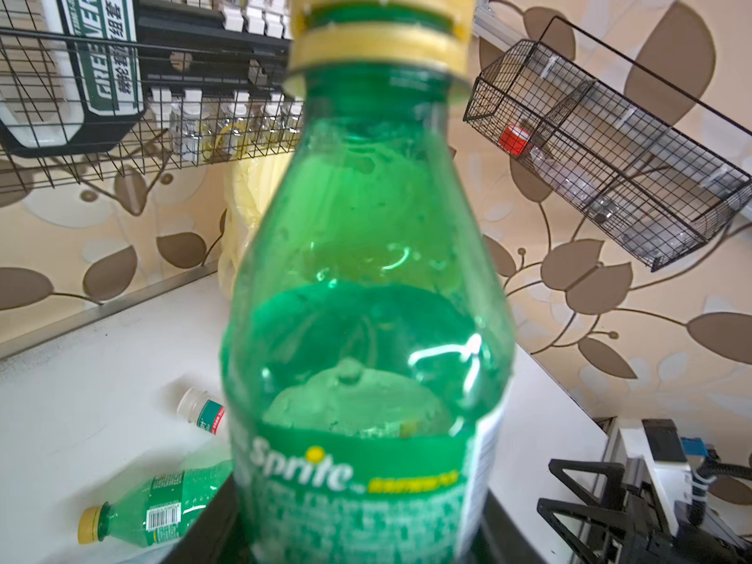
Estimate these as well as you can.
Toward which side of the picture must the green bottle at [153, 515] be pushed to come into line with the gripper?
right
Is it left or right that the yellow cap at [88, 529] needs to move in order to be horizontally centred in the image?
right
